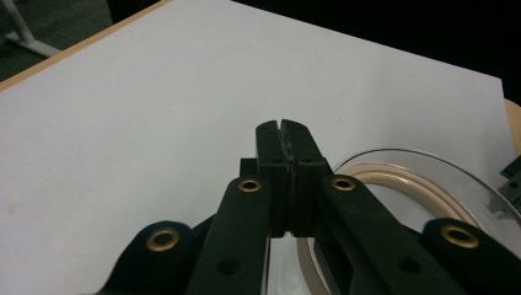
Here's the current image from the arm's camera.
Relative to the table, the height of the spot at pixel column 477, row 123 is 0 centimeters.
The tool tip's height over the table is 11 centimeters.
